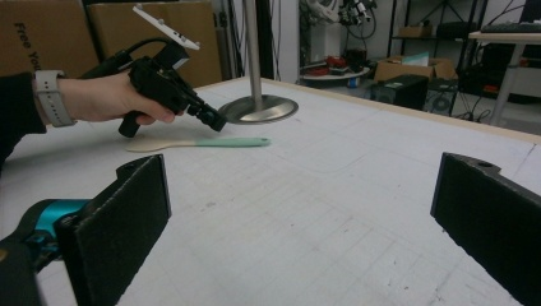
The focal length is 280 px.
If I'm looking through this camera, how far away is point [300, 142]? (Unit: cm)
It's about 37.6 cm away.
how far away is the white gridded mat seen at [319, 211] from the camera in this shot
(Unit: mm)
It's 248 mm away.
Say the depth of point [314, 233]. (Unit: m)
That's 0.224 m.
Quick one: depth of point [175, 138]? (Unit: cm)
I'd estimate 41.6 cm.
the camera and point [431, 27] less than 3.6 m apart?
Yes
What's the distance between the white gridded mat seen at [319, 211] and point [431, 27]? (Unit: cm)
Just about 337.7 cm.
